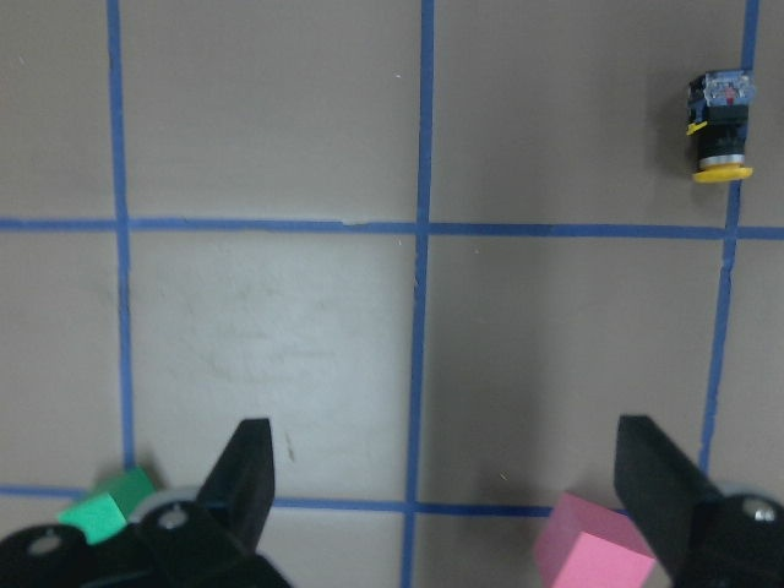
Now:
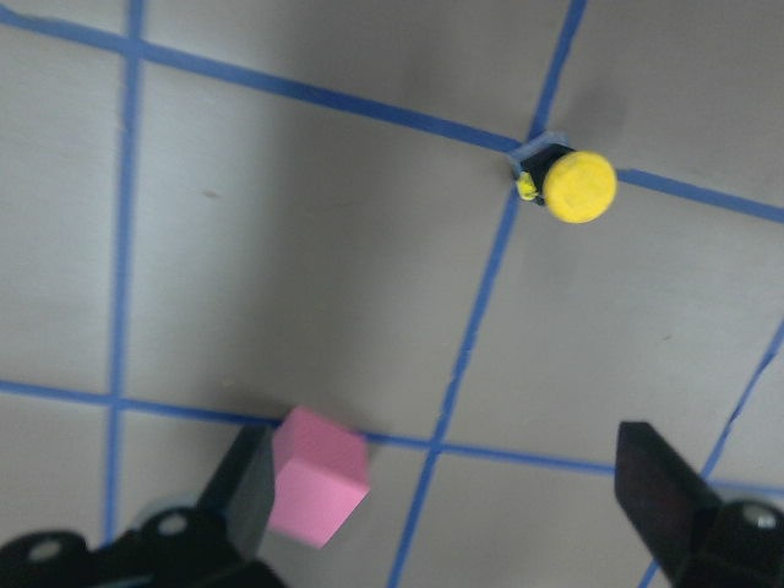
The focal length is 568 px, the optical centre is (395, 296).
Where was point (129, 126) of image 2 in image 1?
[421, 282]
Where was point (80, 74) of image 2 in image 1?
[388, 253]
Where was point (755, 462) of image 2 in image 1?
out of view
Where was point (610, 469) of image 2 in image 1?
out of view
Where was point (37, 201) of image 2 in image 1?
[359, 347]
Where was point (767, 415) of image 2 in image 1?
out of view
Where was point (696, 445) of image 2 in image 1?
out of view
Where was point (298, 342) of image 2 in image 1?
[559, 433]
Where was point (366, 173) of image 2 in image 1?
[597, 285]
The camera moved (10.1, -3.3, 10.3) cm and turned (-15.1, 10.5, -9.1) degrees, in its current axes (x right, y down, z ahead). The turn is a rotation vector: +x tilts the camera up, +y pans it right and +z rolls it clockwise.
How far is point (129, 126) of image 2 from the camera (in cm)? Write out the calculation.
In image 1: (421, 282)
Lens distortion: small
Without the rotation = (421, 282) rotated by (15.1, -10.5, 9.1) degrees = (330, 123)
Shift in x = 330 - 129 = 201 px
Pixels from centre = 330 - 395 = -65 px
Depth = (focal length × move right - pixels from centre × move ahead) / shift = (568 × 10.1 - (-65) × 10.3) / 201 = (5736.8 - (-669.5)) / 201 = 6406.3 / 201 = 31.9 cm
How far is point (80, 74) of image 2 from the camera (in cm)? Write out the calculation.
In image 1: (388, 253)
Lens distortion: small
Without the rotation = (388, 253) rotated by (15.1, -10.5, 9.1) degrees = (299, 84)
Shift in x = 299 - 80 = 219 px
Pixels from centre = 299 - 395 = -96 px
Depth = (focal length × move right - pixels from centre × move ahead) / shift = (568 × 10.1 - (-96) × 10.3) / 219 = (5736.8 - (-988.8)) / 219 = 6725.6 / 219 = 30.7 cm
